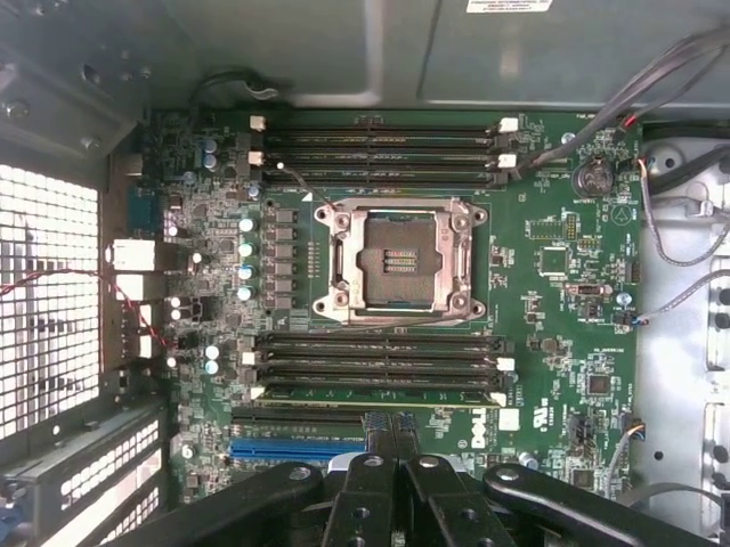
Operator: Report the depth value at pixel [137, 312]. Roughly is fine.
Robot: 262mm
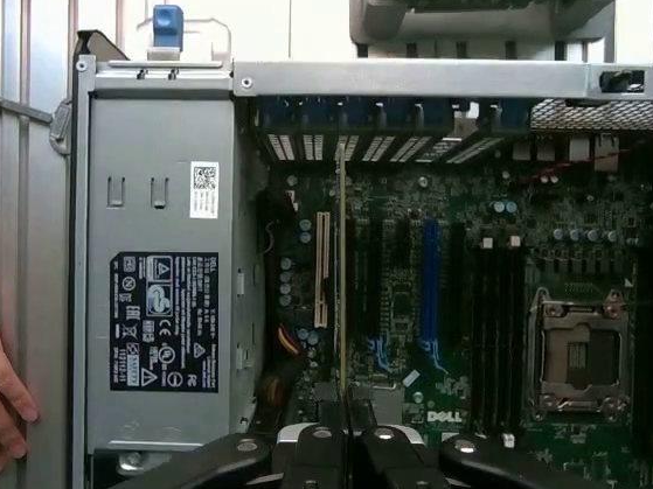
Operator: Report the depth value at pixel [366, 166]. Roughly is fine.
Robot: 353mm
